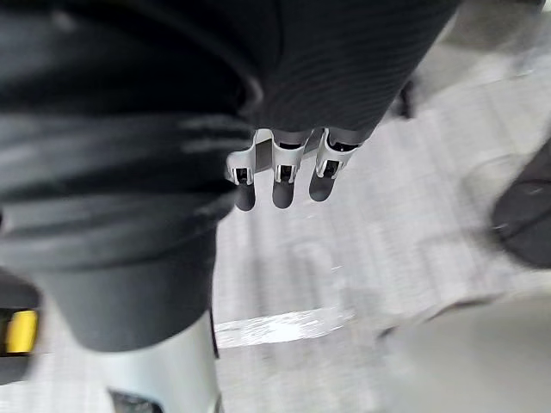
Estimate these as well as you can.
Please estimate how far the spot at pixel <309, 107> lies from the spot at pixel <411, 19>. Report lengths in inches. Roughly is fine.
1
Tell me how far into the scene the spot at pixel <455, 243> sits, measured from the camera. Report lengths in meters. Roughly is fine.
0.50
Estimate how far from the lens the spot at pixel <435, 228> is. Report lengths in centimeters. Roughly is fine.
52
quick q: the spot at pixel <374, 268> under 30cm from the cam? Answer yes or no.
no
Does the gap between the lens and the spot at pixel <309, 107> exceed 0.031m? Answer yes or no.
yes
